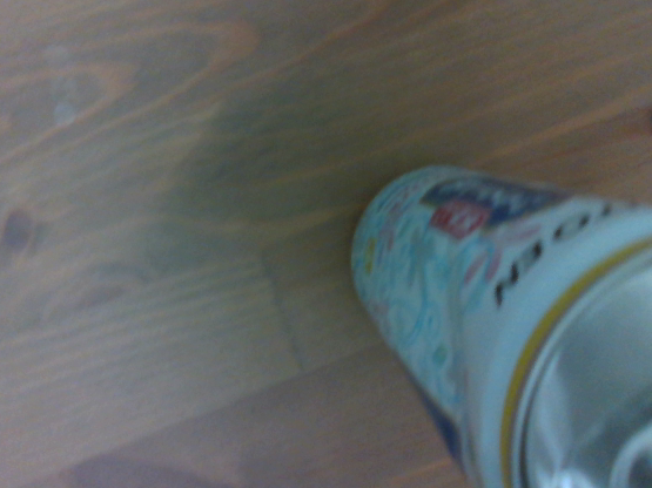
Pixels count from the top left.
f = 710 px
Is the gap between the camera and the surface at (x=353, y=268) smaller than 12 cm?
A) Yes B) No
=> B
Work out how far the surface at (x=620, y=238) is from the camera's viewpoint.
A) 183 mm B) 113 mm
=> B
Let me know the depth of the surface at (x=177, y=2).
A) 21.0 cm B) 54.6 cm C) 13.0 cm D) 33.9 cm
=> A
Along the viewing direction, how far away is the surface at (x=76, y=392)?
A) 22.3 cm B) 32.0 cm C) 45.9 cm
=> A
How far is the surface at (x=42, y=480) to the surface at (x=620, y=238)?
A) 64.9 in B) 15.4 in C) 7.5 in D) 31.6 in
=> C
